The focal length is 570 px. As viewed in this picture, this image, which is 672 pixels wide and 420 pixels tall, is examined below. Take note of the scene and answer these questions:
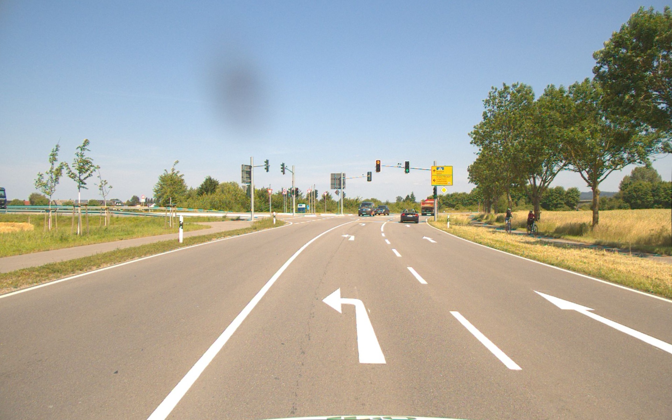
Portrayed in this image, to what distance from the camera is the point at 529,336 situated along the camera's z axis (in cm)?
680

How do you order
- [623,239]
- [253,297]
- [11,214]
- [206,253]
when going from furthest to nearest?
[11,214] → [623,239] → [206,253] → [253,297]

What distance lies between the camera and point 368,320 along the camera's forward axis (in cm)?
762

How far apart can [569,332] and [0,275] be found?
12.6m

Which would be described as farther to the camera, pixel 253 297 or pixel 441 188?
pixel 441 188

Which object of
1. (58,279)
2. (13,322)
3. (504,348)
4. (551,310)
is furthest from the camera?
(58,279)

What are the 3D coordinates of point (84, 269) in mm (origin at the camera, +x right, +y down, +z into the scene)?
(-5906, 1374, 12976)

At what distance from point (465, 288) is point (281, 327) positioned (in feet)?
15.5

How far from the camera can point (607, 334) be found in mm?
6974

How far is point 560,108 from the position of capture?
36082 mm

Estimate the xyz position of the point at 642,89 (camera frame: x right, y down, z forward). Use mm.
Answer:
(11707, -4359, 21985)

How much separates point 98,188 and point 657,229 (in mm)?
41708

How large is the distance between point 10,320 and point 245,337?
3.34 m

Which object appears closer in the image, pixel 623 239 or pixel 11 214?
pixel 623 239

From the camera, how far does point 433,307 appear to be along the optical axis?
28.8 feet

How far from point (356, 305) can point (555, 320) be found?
305 cm

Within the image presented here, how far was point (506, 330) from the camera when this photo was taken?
277 inches

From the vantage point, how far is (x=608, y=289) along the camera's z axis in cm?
1096

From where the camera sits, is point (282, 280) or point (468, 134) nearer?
point (282, 280)

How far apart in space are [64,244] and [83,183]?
5.50 metres

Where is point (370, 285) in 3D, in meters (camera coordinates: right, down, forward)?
(0.56, 1.47, 11.08)

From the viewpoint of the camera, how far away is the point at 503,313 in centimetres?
818

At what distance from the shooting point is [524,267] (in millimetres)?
14695
